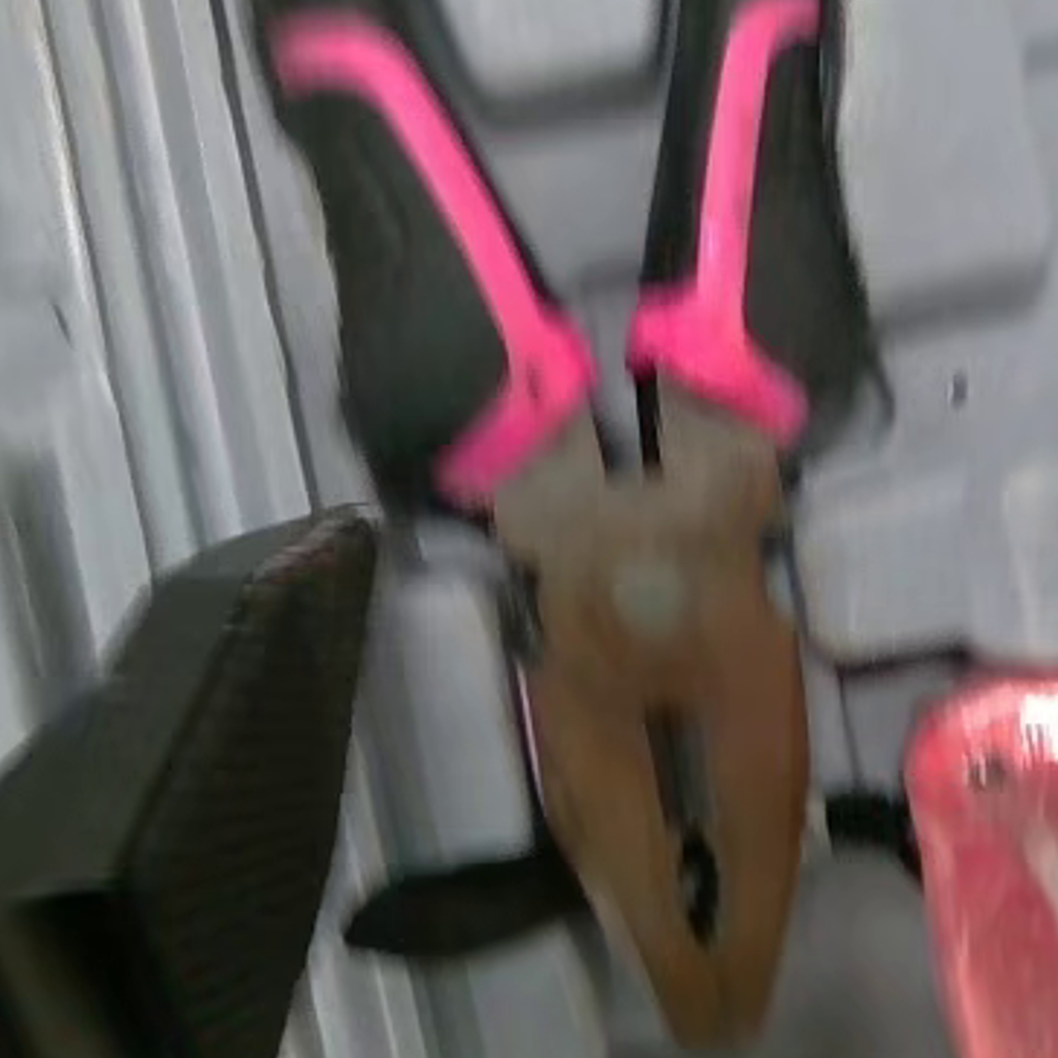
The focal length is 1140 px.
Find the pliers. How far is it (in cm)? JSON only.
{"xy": [658, 669], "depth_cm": 10.1}
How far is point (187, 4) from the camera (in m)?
0.11
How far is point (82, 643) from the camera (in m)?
0.11
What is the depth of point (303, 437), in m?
0.11
